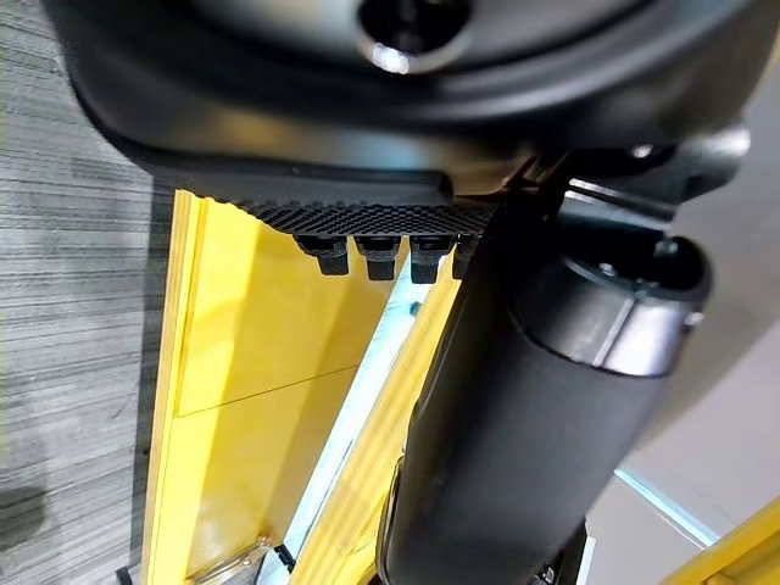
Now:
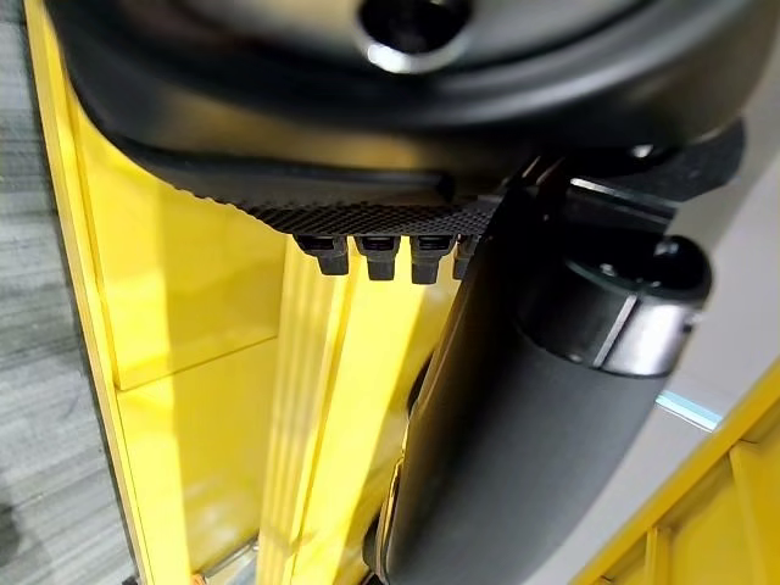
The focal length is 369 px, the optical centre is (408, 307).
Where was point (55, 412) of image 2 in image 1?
[104, 413]
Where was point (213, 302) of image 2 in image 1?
[268, 350]
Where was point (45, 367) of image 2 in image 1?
[108, 375]
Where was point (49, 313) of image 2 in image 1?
[124, 331]
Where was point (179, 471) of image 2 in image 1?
[202, 488]
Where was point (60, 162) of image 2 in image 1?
[182, 237]
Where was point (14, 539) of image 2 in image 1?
[38, 520]
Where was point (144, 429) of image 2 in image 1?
[185, 450]
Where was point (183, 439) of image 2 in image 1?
[213, 461]
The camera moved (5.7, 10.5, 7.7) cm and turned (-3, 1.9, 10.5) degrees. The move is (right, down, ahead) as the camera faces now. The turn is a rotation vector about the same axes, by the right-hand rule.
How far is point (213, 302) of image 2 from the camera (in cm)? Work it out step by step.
In image 1: (268, 350)
Lens distortion: small
Corrected for the turn = (268, 350) rotated by (3, -1.9, -10.5) degrees = (263, 357)
Disparity in y = 357 − 302 = 55 px
Pixels from centre = 357 − 307 = 50 px
Depth = (focal length × move down − pixels from centre × move ahead) ÷ disparity = (369 × 10.5 − 50 × 7.7) ÷ 55 = (3874.5 − 385) ÷ 55 = 3489.5 ÷ 55 = 63.4 cm
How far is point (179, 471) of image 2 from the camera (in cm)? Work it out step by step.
In image 1: (202, 488)
Lens distortion: small
Corrected for the turn = (202, 488) rotated by (3, -1.9, -10.5) degrees = (226, 503)
Disparity in x = 226 − 179 = 47 px
Pixels from centre = 226 − 408 = -182 px
Depth = (focal length × move right − pixels from centre × move ahead) ÷ disparity = (369 × 5.7 − (-182) × 7.7) ÷ 47 = (2103.3 − (-1401.4)) ÷ 47 = 3504.7 ÷ 47 = 74.6 cm
